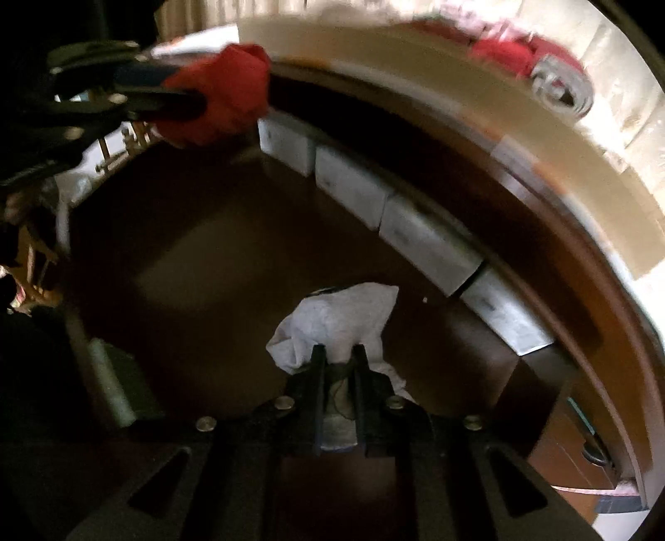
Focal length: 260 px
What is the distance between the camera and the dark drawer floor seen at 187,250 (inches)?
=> Close to 8.5 inches.
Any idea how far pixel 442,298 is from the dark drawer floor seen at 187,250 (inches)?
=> Looks like 9.6 inches.
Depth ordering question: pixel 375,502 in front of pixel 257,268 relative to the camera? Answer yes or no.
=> Yes.
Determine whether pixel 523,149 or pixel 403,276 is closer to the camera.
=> pixel 523,149
